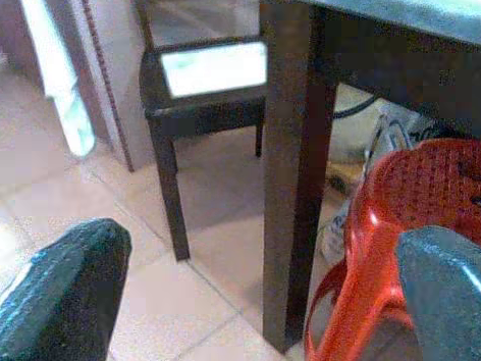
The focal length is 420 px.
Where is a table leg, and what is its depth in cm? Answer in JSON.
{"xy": [301, 95], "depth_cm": 44.9}
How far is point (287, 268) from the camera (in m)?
0.66
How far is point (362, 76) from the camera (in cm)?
39.0
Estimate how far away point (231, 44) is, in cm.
100.9
